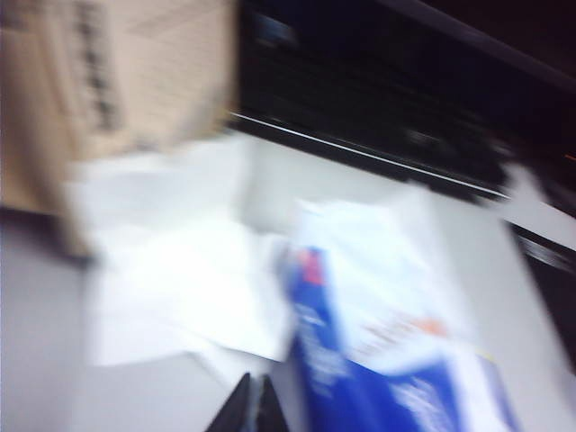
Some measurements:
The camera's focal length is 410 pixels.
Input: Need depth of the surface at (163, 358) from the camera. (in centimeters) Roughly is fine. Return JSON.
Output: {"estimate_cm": 21}
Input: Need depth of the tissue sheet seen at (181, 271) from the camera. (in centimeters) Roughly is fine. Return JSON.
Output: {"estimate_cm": 24}
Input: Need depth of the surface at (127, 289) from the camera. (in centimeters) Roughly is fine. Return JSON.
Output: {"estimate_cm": 22}
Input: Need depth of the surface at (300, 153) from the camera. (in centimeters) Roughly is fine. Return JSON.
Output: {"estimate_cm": 40}
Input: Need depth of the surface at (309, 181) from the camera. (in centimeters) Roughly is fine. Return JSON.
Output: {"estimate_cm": 38}
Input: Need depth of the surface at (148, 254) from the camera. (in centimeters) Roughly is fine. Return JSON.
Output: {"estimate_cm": 22}
